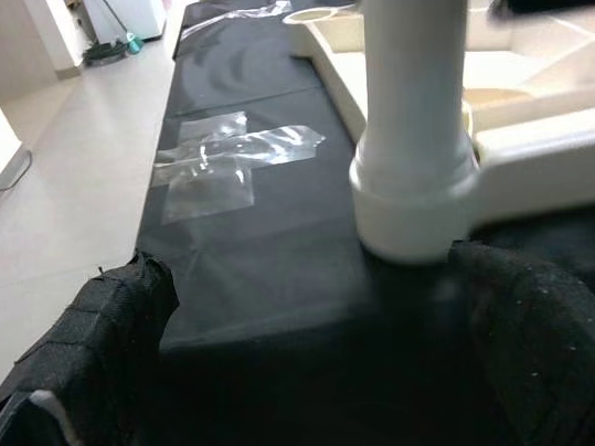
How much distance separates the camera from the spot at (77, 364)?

6.3 cm

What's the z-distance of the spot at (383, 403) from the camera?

20.6 cm

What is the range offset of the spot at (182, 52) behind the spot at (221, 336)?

39.5 cm

